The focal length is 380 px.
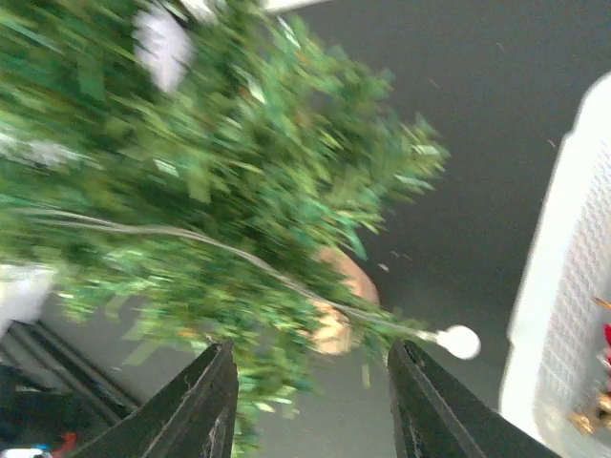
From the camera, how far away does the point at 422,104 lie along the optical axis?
1.469 ft

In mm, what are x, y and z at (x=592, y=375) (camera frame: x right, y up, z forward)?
(188, -94, 240)

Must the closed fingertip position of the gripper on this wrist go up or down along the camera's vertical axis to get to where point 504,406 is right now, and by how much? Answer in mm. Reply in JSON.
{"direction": "down", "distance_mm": 59}

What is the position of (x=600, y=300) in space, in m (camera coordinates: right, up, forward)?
(0.209, -0.049, 0.259)

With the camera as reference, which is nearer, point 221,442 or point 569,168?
point 221,442

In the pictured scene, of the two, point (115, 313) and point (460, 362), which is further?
point (115, 313)

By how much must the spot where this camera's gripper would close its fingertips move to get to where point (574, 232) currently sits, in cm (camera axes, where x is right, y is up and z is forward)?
(15.7, 3.2, 12.1)

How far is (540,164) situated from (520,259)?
0.318 feet

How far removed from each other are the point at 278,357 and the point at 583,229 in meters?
0.204

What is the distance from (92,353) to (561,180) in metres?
0.599

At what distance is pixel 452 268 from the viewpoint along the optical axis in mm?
343

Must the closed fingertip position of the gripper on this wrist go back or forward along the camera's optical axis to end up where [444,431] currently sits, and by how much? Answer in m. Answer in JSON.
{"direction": "back", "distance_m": 0.037}

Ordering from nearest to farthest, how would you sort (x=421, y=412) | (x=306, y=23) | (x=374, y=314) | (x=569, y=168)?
(x=421, y=412) < (x=374, y=314) < (x=569, y=168) < (x=306, y=23)

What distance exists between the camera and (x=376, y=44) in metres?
0.540

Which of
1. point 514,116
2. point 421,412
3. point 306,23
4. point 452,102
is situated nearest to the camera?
point 421,412

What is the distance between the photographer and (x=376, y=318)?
7.76 inches

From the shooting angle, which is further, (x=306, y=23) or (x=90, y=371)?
(x=306, y=23)

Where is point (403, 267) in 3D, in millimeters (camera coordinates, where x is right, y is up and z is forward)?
(100, -37, 366)

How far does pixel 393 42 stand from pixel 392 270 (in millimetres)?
343

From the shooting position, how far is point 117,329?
1.757 feet

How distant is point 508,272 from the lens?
0.317 meters

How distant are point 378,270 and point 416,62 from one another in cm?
29.0

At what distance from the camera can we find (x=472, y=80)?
428 millimetres

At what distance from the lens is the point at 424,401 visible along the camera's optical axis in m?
0.067

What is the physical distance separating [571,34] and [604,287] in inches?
11.24

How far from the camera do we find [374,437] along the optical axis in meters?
0.311

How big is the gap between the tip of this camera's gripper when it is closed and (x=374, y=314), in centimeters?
10.8
